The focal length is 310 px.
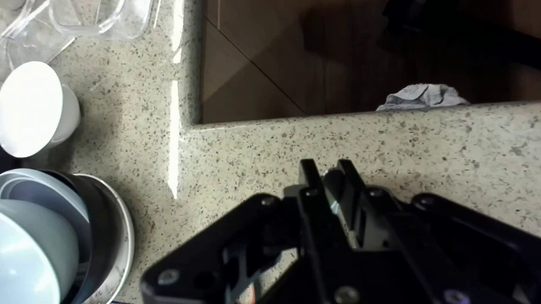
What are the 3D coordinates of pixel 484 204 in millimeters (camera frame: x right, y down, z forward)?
(188, 46, 276)

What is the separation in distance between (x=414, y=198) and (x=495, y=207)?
206 millimetres

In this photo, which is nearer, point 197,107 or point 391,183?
point 391,183

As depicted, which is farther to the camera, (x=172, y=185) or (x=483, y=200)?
(x=172, y=185)

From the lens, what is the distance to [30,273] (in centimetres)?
34.8

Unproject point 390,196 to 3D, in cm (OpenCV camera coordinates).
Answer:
(4.9, 1.8, 12.8)

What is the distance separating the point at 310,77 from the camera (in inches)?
48.79

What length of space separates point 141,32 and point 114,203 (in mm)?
230

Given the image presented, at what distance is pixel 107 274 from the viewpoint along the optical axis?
0.363 metres

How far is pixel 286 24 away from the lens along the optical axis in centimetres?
98.1

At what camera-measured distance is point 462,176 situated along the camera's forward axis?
0.284 meters

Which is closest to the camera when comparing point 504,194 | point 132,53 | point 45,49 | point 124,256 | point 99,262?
point 504,194

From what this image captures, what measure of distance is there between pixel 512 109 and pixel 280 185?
227 mm

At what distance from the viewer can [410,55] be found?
1.135 m

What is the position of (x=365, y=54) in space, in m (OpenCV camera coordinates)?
(0.358, -0.378, 1.189)

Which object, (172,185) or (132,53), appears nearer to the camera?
(172,185)

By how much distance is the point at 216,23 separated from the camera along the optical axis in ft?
1.697

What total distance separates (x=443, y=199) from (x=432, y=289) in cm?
6.0

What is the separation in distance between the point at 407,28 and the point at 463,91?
0.301 m

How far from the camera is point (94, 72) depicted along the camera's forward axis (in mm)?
445

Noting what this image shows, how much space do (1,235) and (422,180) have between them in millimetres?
445

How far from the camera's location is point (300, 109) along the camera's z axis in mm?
1075

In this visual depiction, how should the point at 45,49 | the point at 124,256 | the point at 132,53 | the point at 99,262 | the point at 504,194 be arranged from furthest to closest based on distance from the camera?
1. the point at 45,49
2. the point at 132,53
3. the point at 124,256
4. the point at 99,262
5. the point at 504,194
